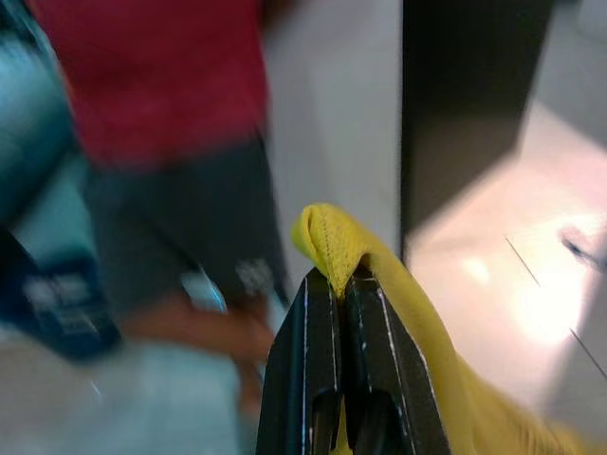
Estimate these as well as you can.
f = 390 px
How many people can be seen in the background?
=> One person
Need to know if pixel (279,355) is further from the camera than the yellow garment located at (326,238).
=> Nope.
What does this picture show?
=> A black gripper pinches a piece of yellow cloth, with a blurry person in a red top and dark shorts in the background.
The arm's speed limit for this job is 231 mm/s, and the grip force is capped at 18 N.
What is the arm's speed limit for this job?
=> The arm's speed limit is 231 mm/s.
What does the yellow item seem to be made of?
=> Fabric
